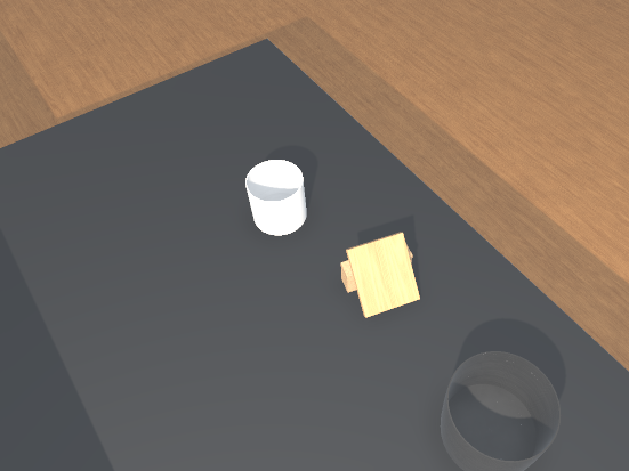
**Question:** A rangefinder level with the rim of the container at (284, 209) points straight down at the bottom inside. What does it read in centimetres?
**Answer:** 10.3 centimetres

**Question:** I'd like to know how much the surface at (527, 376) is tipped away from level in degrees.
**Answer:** 89 deg

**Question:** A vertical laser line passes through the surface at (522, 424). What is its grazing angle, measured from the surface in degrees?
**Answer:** 90 deg

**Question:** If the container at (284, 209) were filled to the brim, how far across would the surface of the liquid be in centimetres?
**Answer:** 11.0 centimetres

